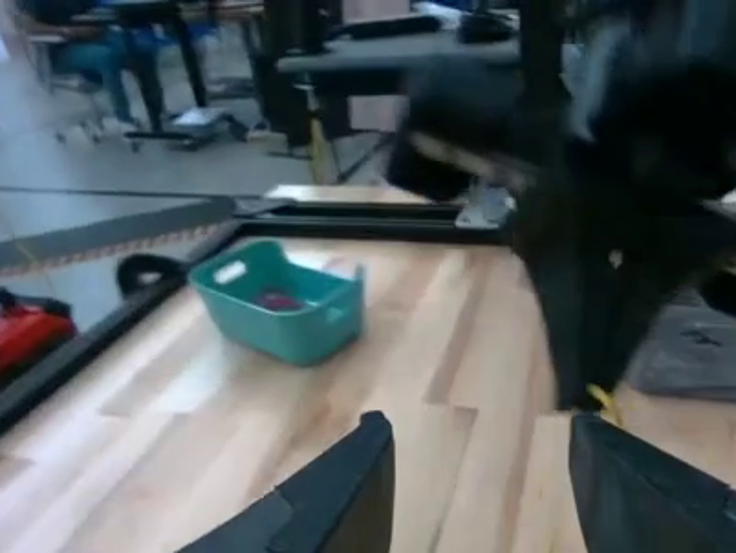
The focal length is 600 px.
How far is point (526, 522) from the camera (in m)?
0.357
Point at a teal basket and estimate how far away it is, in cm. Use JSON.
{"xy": [301, 336], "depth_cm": 48.7}
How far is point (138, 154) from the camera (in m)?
4.394
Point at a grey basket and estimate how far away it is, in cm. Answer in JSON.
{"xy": [714, 357], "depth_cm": 41.0}
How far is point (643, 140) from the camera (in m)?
0.210
